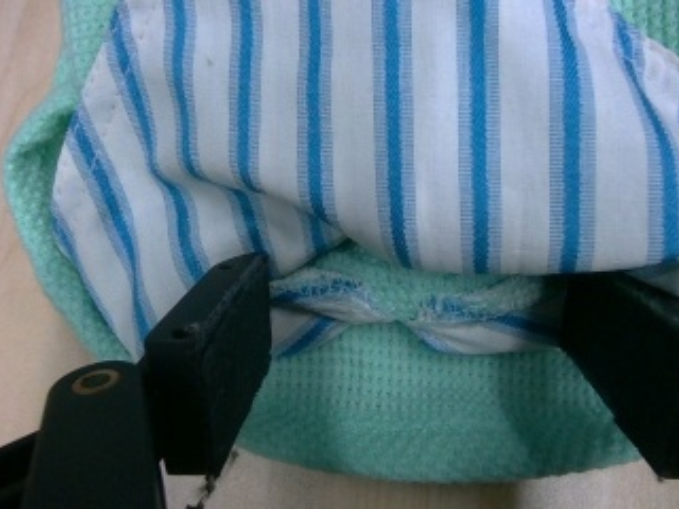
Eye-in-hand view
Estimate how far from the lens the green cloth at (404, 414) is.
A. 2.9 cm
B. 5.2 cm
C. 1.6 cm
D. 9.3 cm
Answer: D
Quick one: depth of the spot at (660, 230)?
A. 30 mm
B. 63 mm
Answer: B
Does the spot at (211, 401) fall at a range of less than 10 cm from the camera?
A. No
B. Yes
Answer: B
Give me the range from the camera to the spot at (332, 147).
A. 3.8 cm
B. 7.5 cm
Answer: B
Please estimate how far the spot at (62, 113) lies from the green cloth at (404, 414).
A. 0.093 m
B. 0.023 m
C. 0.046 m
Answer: A
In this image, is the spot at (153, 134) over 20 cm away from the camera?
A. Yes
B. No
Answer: B
